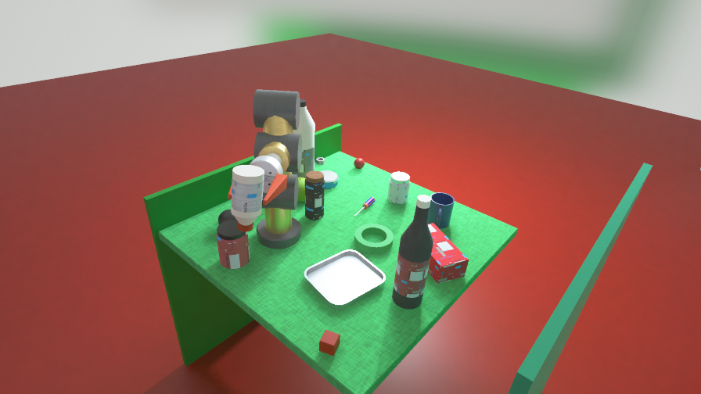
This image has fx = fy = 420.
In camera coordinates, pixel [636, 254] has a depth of 8 ft.
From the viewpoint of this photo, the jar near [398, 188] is 5 ft away.
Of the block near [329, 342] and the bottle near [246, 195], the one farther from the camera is the block.
